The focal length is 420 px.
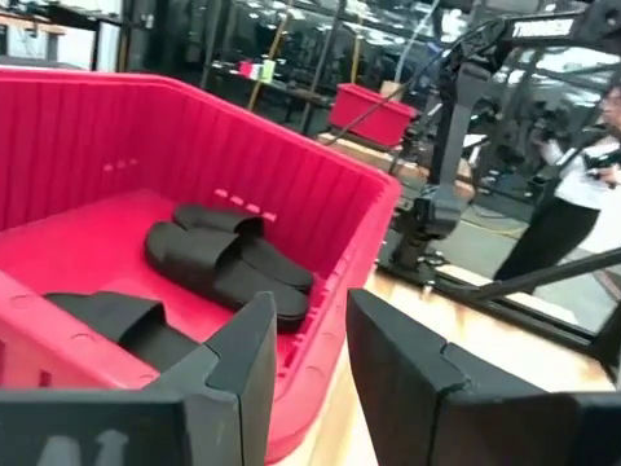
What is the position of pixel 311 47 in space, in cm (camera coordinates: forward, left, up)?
(374.7, 0.1, 165.3)

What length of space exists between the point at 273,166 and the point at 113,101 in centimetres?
25.2

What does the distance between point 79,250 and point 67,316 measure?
1.355ft

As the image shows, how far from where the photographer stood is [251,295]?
1.780 ft

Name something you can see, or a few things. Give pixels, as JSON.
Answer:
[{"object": "person", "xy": [581, 171]}]

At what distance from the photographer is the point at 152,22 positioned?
4194 millimetres

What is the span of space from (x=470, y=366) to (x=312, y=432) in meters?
0.401

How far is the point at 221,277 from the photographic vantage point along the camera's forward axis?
550 mm

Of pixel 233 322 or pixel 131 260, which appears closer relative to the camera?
pixel 233 322

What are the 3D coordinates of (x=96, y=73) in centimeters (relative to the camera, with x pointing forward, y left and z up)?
(53.6, 28.5, 21.3)

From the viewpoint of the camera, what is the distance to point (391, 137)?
7.146 feet

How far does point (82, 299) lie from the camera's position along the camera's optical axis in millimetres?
393

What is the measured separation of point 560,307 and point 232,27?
4.091m

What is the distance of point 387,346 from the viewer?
77 mm

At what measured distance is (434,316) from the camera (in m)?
0.737

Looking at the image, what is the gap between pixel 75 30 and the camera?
10.675ft

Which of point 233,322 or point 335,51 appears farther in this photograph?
point 335,51

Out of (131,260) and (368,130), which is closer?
(131,260)
